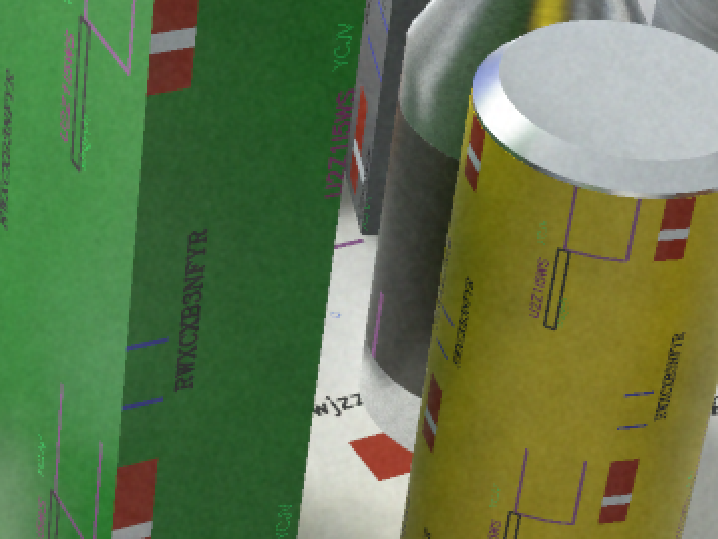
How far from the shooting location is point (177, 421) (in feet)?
1.566

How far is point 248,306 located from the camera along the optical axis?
1.540 ft

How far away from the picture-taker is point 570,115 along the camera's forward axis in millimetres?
457

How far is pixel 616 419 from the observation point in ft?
1.562

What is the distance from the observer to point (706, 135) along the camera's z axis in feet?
1.499

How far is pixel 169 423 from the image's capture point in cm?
47.7

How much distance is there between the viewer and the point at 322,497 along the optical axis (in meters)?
0.577

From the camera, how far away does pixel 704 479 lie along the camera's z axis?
1.954ft
